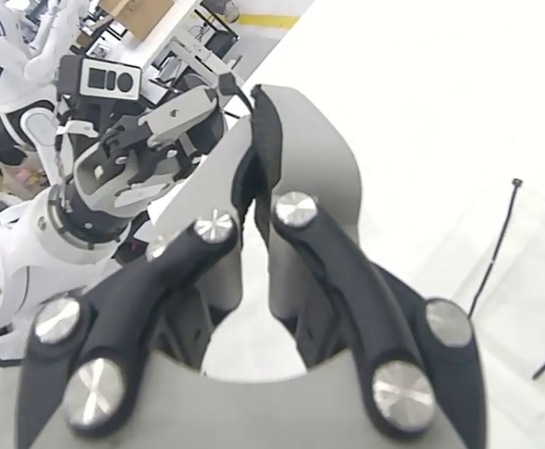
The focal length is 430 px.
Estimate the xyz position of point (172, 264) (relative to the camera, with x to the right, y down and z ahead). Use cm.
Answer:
(-1.9, 0.6, 8.0)

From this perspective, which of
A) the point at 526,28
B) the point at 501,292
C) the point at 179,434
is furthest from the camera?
the point at 526,28

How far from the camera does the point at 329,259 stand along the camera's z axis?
7.9 centimetres

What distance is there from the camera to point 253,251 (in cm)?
45.7

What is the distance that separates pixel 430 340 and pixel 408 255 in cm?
27.4

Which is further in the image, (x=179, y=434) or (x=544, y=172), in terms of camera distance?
(x=544, y=172)

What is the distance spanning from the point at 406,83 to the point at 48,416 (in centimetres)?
42.3

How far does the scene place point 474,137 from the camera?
1.086 ft

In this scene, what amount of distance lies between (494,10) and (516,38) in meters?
0.053

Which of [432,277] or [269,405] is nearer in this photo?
[269,405]

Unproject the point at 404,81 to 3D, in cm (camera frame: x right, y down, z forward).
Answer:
(14.6, -15.6, 40.8)

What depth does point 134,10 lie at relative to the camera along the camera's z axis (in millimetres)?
1452

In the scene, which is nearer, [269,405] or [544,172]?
[269,405]

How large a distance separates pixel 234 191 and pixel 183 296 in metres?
0.027

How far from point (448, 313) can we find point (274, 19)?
2388 mm

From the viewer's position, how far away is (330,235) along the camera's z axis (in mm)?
82

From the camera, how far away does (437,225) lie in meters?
0.328

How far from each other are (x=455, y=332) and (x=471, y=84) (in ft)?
1.145

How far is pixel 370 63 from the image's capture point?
45.7 cm

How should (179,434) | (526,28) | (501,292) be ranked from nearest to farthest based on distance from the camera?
(179,434), (501,292), (526,28)

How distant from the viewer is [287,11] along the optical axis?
2066 mm

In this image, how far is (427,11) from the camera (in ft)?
1.392

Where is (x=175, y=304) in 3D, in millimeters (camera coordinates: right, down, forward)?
(-18, 14, 81)
